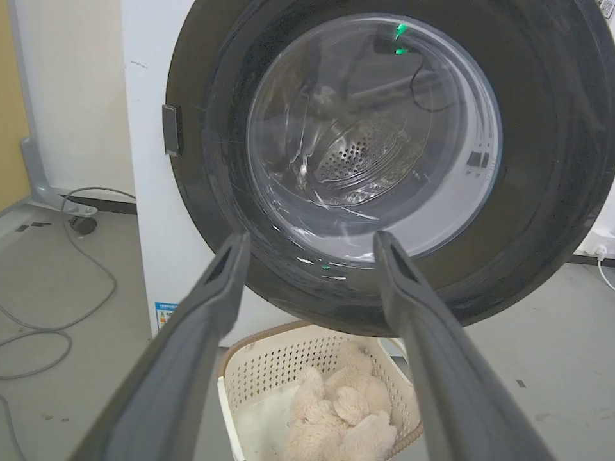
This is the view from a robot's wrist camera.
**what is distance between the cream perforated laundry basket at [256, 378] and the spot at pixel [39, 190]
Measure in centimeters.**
92.6

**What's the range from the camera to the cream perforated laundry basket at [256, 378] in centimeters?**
58.5

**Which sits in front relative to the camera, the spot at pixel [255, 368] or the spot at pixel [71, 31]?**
spot at pixel [255, 368]

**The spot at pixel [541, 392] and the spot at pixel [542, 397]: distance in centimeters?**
1.4

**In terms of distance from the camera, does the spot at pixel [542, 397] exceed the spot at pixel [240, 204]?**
yep

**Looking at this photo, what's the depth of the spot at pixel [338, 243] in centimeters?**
53.3

